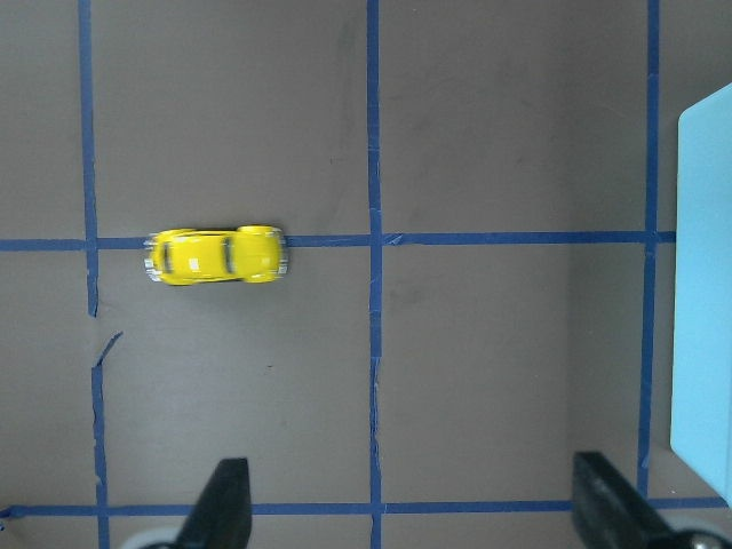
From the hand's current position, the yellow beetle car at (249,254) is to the left.
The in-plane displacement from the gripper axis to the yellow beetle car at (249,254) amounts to 0.110 meters left and 0.049 meters up.
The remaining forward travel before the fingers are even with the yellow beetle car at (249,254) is 0.277 meters.
